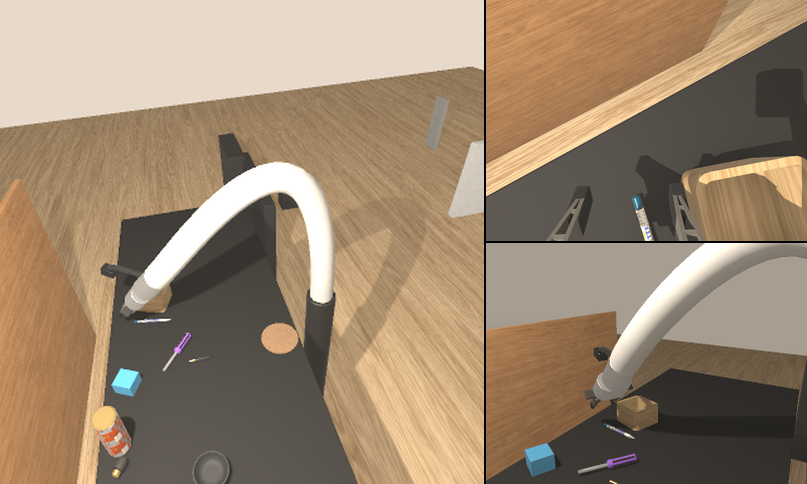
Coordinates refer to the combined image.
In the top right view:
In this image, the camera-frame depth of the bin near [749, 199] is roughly 7 in.
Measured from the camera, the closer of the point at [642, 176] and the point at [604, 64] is the point at [642, 176].
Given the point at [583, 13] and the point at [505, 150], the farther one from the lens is the point at [505, 150].
